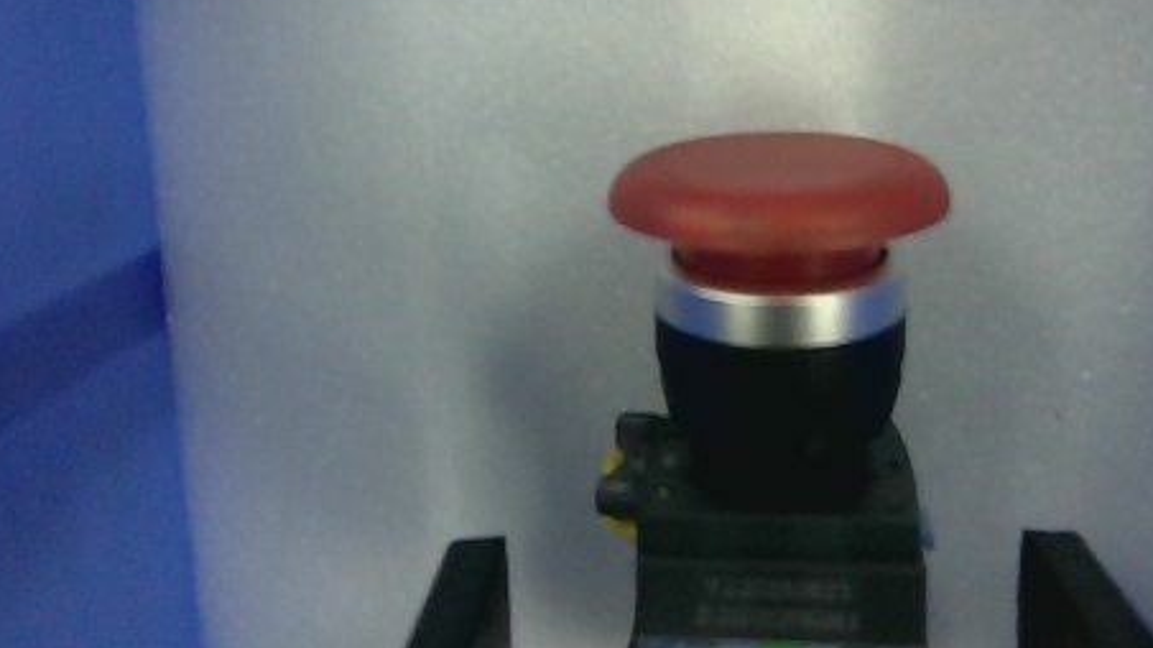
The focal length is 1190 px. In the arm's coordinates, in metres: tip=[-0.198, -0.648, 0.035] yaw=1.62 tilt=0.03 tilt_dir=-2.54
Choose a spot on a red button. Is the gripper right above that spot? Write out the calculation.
Red button: at (761, 213)
Going straight down, the gripper lands at: (760, 590)
Gap right in the image ≈ 0.000 m
Gap up in the image ≈ 0.054 m
Image right, in the arm's axes = (cos(yaw), sin(yaw)) = (cos(1.62), sin(1.62)) = (-0.049, 0.999)
Image up, in the arm's axes = (-sin(yaw), cos(yaw)) = (-0.999, -0.049)
Move = gap right × image right + gap up × image up = 0.000 × (-0.049, 0.999) + 0.054 × (-0.999, -0.049) = (-0.054, -0.003) m
New position = tip + move = (-0.198, -0.648) + (-0.054, -0.003) = (-0.252, -0.651) m
Distance to move = √((-0.054)² + (-0.003)²) = 0.054 m
Lined up (within 0.02 m)? 0.054 ≥ 0.02, so no
